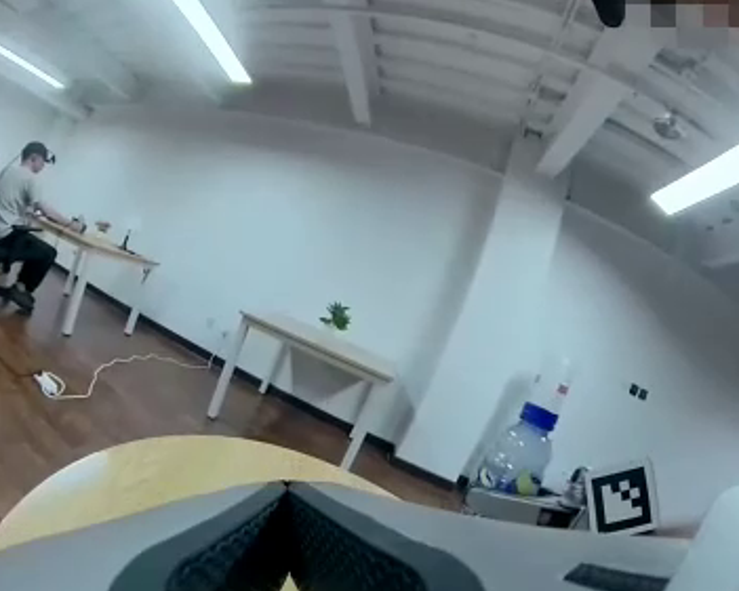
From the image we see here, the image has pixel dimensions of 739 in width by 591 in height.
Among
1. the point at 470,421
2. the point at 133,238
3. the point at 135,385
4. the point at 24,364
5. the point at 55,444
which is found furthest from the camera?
the point at 133,238

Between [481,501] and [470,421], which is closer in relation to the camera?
[481,501]

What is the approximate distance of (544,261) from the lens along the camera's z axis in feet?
7.93

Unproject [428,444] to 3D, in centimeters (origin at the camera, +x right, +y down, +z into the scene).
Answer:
(49.1, 114.1, 236.8)

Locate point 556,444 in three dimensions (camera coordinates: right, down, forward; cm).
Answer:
(160.7, 119.2, 243.9)

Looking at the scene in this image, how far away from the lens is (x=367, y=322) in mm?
2647

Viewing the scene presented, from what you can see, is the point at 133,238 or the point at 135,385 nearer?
the point at 135,385

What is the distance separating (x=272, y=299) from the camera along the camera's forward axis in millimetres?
2701

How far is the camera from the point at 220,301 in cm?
273.2

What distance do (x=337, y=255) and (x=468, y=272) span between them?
107.7cm

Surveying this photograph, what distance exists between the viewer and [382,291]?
2658 mm

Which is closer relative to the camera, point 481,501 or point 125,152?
point 481,501

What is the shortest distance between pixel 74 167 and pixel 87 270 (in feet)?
9.33

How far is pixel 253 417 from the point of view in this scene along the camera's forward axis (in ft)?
6.69

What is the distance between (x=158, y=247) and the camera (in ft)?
9.25

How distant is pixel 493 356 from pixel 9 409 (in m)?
2.93

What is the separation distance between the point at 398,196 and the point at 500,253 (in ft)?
3.05

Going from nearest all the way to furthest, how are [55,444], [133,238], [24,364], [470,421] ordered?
[55,444] → [24,364] → [470,421] → [133,238]

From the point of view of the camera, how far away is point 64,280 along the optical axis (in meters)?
2.62

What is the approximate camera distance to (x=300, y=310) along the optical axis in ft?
8.80

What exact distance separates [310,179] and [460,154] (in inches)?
51.06

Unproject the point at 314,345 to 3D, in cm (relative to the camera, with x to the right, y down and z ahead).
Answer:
(-28.8, 27.2, 167.9)

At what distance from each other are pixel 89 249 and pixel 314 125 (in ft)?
7.21
